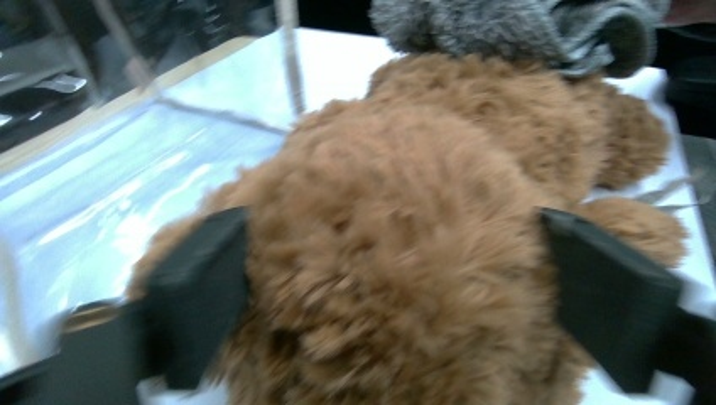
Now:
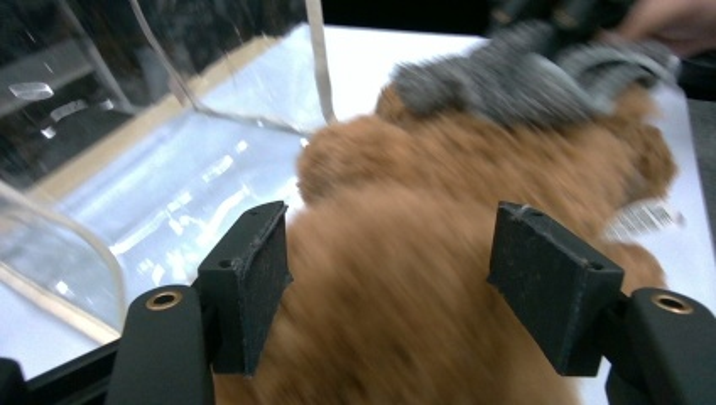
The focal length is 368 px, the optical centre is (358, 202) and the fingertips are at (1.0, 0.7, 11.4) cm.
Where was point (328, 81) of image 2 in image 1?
[296, 68]
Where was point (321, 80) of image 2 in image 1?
[288, 66]
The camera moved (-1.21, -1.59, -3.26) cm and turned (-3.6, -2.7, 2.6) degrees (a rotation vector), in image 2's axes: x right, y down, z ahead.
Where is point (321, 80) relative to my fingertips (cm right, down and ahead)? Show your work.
In image 1: (288, 66)
Lens distortion: small
Without the rotation = (288, 66) rotated by (3.6, 2.7, -2.6) degrees = (298, 43)
Parallax in y = 43 - 80 = -37 px
Pixels from centre = 43 - 202 = -159 px
Depth = (focal length · move down - pixels from centre · move ahead) / parallax = (368 · (-1.59) - (-159) · (-3.26)) / (-37) = (-585.12 - 518.34) / (-37) = -1103.46 / (-37) = 29.8 cm
Right of the camera = (x - centre x) · depth / focal length = (321 - 358) · 29.8 / 368 = -3.0 cm
Down from the camera = (y - centre y) · depth / focal length = (80 - 202) · 29.8 / 368 = -9.9 cm
Offset = (right, down, depth) - fingertips = (-3.0, -9.9, 29.8) - (1.0, 0.7, 11.4) = (-4.0, -10.6, 18.4) cm
Between the fingers? no
